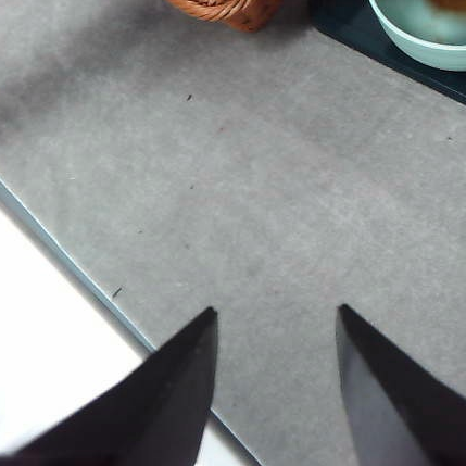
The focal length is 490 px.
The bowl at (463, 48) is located 20.9 cm from the end effector's fingertips.
